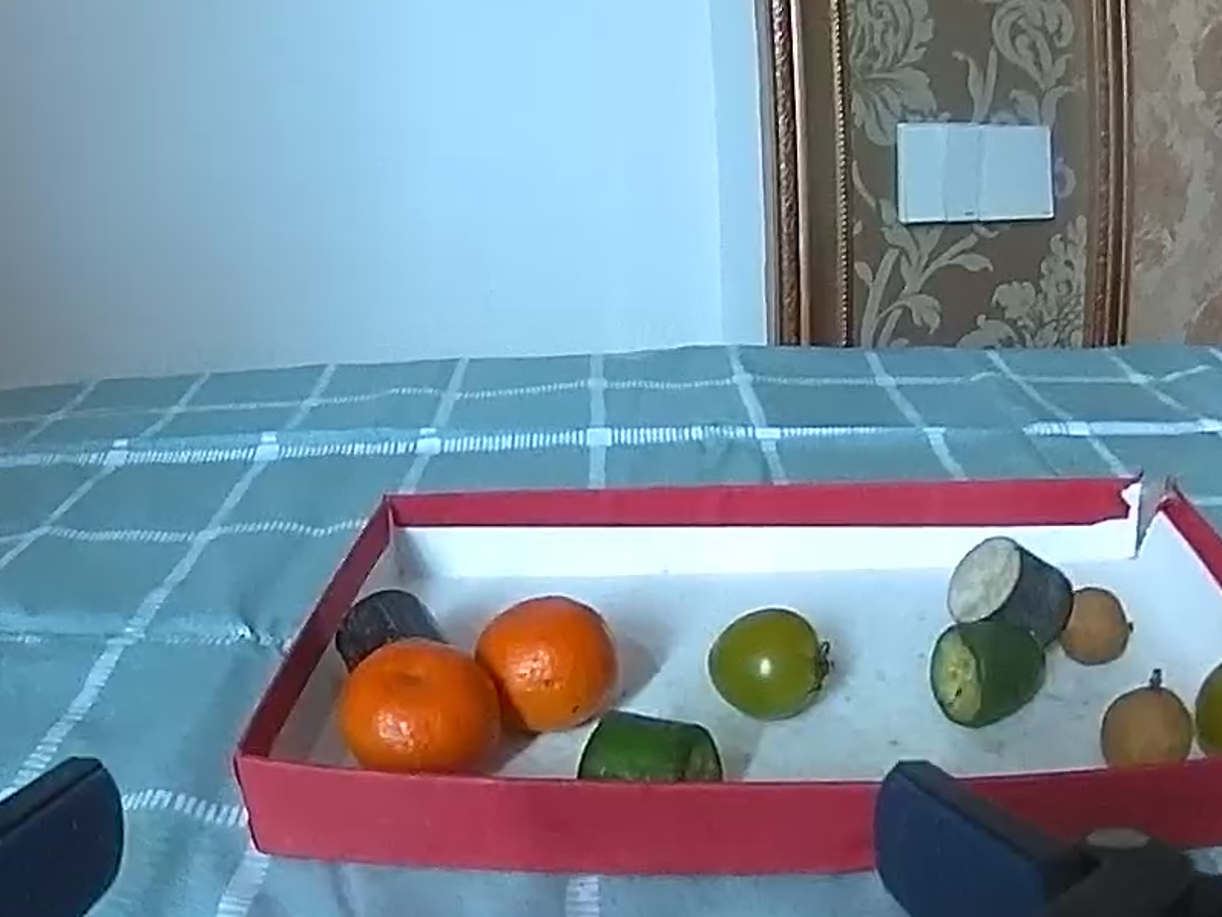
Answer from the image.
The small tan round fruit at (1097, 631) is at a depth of thirteen inches.
